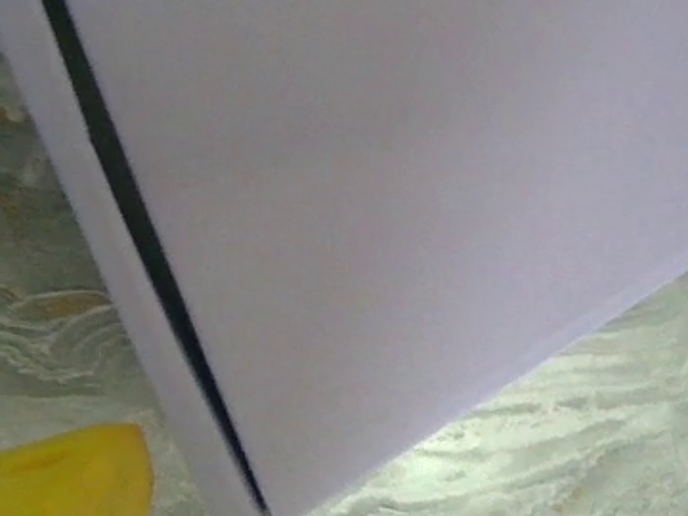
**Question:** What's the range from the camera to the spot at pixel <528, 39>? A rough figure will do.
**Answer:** 14 cm

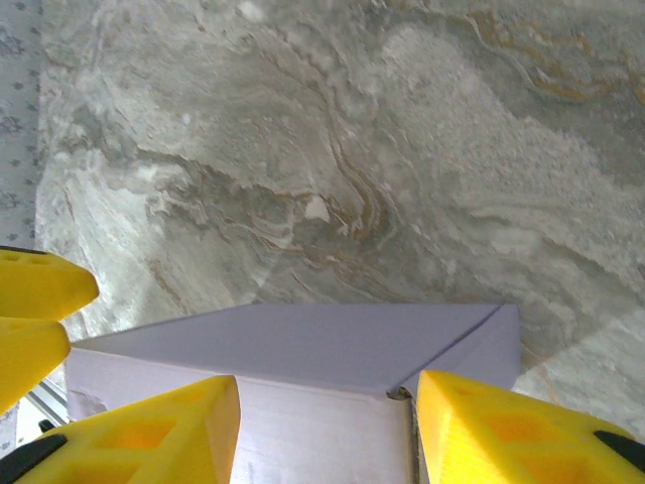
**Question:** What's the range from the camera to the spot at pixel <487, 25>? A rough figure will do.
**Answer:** 22 cm

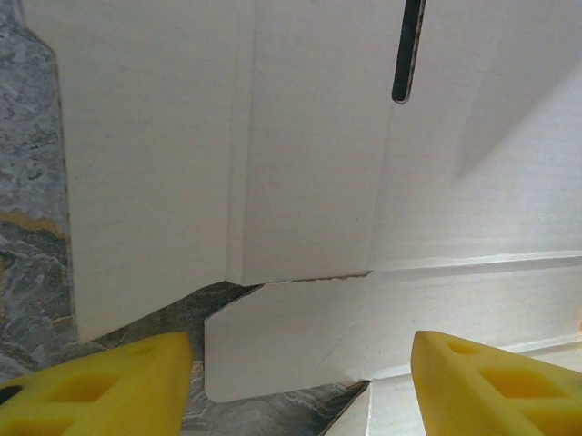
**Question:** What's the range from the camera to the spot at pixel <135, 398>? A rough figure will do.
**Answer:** 6 cm

